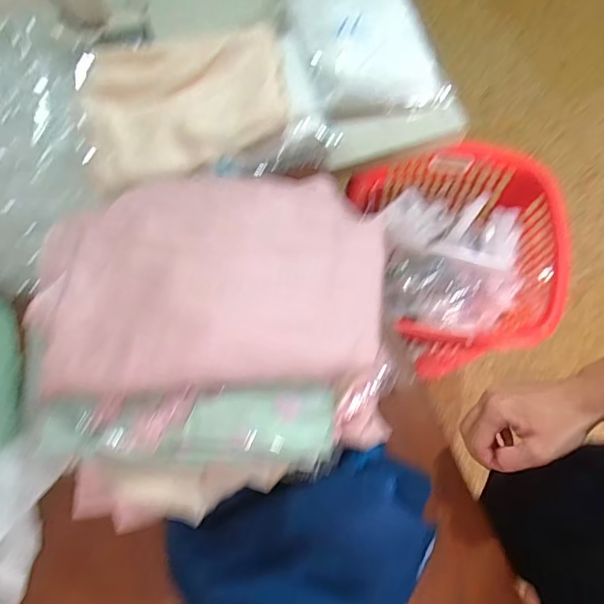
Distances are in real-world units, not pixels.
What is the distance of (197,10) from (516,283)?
852 mm

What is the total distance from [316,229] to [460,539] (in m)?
0.370

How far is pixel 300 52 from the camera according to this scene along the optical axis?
735 millimetres

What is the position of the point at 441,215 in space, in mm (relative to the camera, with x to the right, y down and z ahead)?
(312, -195, 1085)

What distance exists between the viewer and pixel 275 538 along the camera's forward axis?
0.502 meters

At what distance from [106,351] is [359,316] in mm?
212

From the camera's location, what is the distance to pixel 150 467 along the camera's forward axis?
1.320ft

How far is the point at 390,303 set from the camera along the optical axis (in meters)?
1.036

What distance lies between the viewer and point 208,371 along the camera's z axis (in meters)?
0.397

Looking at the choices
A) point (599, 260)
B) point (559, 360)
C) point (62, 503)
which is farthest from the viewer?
point (599, 260)

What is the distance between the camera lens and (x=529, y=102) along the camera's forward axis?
178.8 centimetres

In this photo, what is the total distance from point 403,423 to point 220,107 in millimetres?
460

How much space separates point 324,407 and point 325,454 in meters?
0.038

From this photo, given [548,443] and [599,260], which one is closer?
[548,443]

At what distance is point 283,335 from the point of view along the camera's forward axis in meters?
0.403

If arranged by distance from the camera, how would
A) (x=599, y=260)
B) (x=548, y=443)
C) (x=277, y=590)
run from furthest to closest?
(x=599, y=260), (x=277, y=590), (x=548, y=443)

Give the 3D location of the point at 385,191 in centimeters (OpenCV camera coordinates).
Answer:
(18.8, -25.1, 109.5)

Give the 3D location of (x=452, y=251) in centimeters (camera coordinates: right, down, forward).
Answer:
(30.5, -10.3, 98.0)

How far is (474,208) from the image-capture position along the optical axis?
3.418ft

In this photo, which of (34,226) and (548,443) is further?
(34,226)

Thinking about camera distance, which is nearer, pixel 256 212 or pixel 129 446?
pixel 129 446

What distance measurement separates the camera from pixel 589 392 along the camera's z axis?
447mm

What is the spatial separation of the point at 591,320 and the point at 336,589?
125.7cm
